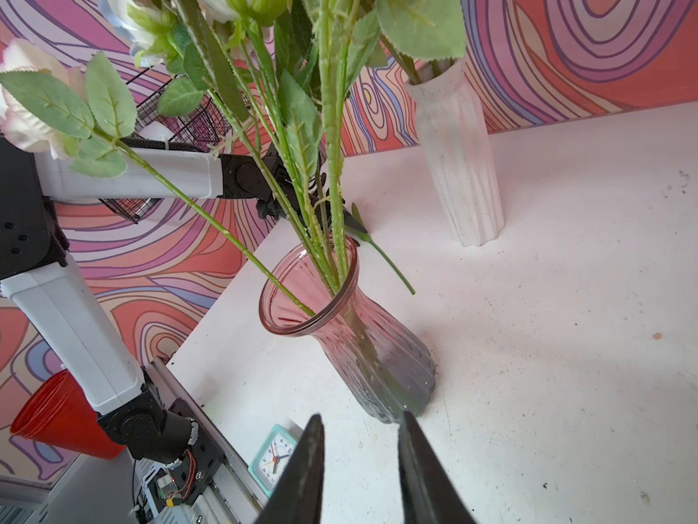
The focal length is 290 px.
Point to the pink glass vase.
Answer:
(343,318)

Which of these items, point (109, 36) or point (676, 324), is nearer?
point (676, 324)

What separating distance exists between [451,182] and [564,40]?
13.72 inches

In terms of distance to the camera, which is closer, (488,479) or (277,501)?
(277,501)

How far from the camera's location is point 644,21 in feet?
1.370

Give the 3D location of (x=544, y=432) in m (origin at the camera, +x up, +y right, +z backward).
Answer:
(-0.153, 0.187, -0.276)

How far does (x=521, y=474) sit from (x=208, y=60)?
0.403 meters

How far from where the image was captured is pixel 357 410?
1.262 feet

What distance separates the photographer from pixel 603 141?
1.485 ft

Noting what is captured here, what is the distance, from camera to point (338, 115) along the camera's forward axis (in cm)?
15.1

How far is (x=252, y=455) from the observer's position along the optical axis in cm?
42.3

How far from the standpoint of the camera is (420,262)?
489 millimetres

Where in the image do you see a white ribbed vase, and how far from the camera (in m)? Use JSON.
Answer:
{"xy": [457, 158], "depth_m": 0.357}

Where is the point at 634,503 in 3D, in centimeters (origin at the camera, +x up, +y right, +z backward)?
(-17.6, 22.3, -22.3)

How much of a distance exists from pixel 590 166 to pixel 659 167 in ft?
0.249

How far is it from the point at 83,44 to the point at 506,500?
0.951 metres

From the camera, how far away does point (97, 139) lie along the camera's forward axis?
243mm

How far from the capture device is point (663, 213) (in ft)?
1.123

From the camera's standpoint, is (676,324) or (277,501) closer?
(277,501)
